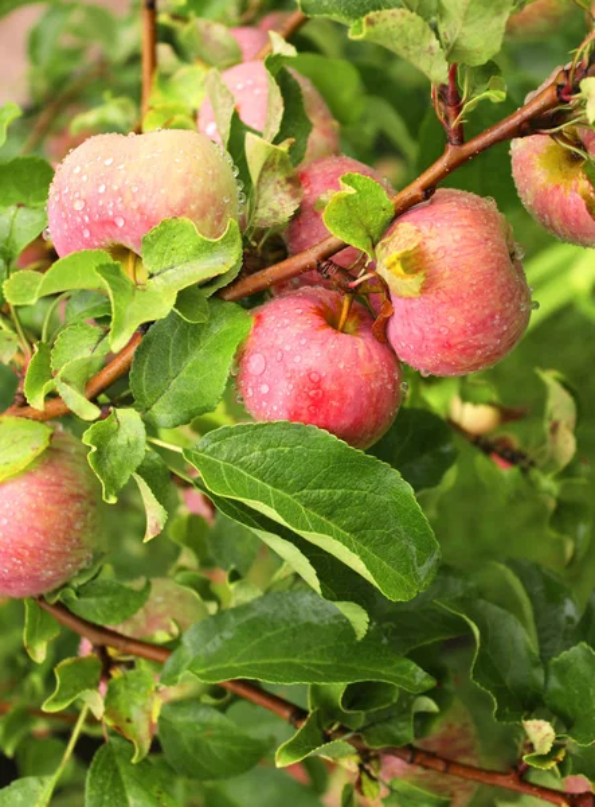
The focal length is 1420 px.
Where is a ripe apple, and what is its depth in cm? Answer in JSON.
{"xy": [139, 188], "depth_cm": 50.1}
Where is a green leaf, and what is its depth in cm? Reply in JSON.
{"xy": [289, 647], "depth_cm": 57.9}
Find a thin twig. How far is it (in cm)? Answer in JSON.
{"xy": [418, 186], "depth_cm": 50.7}
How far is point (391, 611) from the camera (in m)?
0.61
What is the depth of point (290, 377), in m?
0.51
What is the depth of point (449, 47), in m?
0.49
